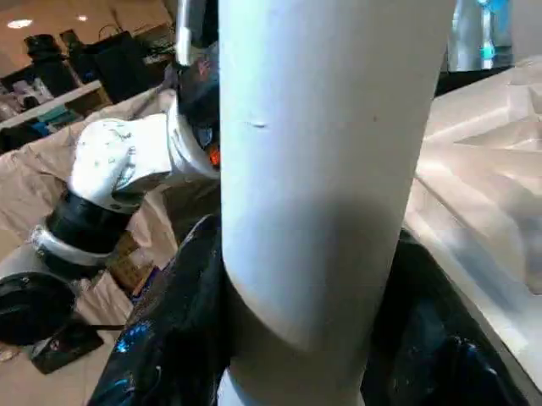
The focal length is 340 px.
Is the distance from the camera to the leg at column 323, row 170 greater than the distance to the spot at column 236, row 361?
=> Nope.
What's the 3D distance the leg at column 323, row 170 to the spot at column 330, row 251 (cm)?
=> Approximately 1.7 cm.
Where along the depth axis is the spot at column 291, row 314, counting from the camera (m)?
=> Approximately 0.071 m.
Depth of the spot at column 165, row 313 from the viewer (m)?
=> Approximately 0.061 m.
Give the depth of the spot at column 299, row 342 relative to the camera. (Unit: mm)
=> Approximately 75 mm.
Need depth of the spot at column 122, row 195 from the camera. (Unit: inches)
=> Approximately 11.6 in.
